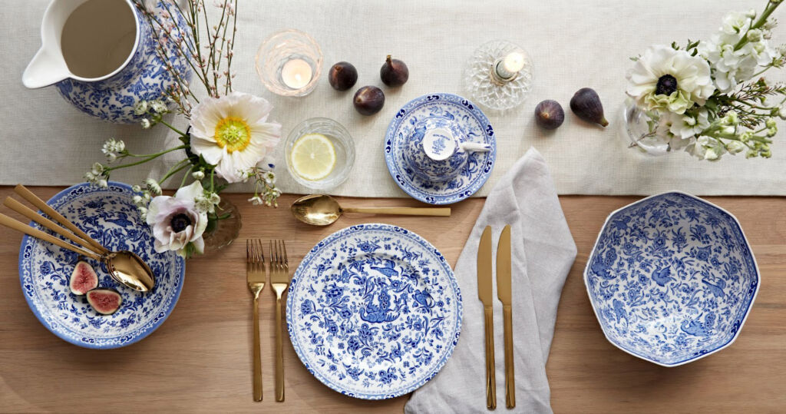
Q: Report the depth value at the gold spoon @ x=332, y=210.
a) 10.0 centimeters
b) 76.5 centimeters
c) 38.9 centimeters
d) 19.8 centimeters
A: b
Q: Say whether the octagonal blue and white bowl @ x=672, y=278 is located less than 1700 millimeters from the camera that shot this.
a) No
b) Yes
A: b
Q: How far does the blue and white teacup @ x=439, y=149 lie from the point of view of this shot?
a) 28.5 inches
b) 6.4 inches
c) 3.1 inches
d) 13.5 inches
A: a
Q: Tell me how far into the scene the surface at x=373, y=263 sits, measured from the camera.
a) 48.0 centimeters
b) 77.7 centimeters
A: b
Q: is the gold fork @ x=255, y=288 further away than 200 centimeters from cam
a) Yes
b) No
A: b
